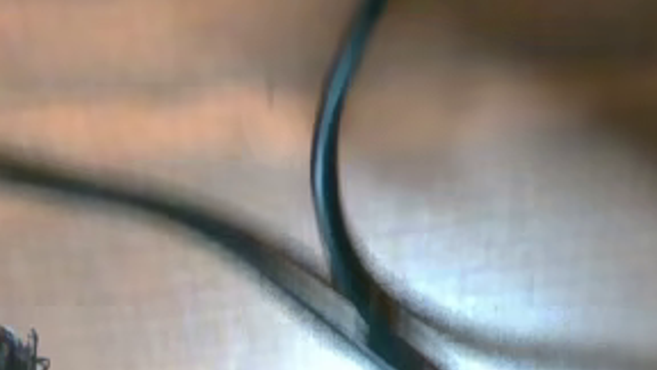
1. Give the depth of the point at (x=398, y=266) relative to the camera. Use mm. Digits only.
154
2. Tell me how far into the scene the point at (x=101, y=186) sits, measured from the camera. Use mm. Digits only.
175
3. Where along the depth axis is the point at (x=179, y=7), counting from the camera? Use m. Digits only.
0.161
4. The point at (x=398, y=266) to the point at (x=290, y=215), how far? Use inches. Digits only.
1.0
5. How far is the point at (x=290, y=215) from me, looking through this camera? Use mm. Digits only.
160
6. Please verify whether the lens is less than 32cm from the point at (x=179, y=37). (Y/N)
Y
